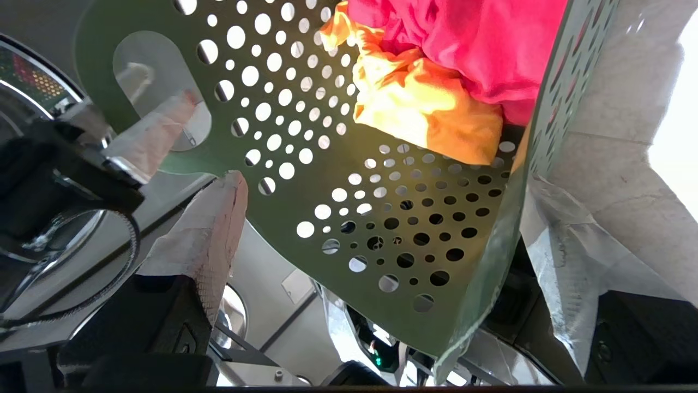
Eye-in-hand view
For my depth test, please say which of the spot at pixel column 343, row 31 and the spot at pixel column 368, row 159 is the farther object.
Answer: the spot at pixel column 368, row 159
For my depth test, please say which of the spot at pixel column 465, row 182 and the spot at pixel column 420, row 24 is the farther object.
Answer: the spot at pixel column 465, row 182
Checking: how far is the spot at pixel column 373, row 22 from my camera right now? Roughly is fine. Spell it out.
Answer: thirty centimetres
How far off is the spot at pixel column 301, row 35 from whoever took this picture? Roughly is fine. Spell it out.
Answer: thirty-three centimetres
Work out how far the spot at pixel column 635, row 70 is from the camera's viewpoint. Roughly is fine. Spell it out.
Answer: thirty-four centimetres
